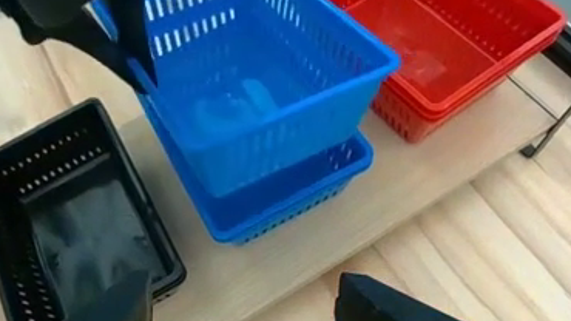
the shelf at pixel (391, 215) or the red baskets at pixel (439, 22) nearer camera: The shelf.
sensor-to-black basket at pixel (71, 236) distance: 367 mm.
camera depth of the surface at (91, 209): 378 mm.
real distance the shelf at pixel (391, 215) to the surface at (206, 118): 151 mm.
range to the surface at (189, 79): 376 mm.
the surface at (206, 118) distance from lens: 358 mm.
the surface at (131, 233) z distance from camera: 366 mm.
the surface at (20, 235) distance from viewpoint: 353 mm.
